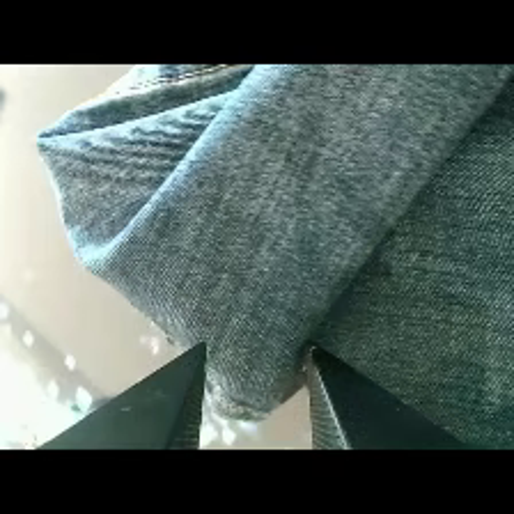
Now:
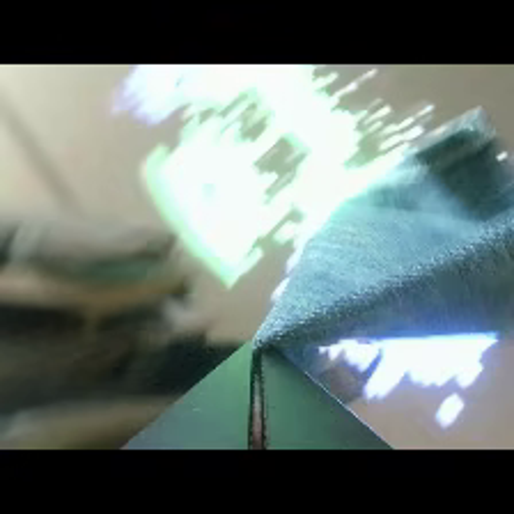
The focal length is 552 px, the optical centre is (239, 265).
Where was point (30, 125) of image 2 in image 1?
out of view
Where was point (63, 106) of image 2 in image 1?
out of view
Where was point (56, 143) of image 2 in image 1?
out of view
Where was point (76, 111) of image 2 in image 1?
out of view
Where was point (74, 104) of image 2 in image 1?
out of view
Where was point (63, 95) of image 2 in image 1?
out of view
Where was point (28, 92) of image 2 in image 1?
out of view
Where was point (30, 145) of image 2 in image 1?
out of view
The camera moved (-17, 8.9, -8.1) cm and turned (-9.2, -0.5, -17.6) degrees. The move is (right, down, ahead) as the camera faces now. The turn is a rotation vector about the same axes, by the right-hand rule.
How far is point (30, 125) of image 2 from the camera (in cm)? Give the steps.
In image 1: out of view, so can't triangulate
Estimated depth ≈ 49.1 cm
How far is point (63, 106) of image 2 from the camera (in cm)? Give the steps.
In image 1: out of view, so can't triangulate
Estimated depth ≈ 48.9 cm
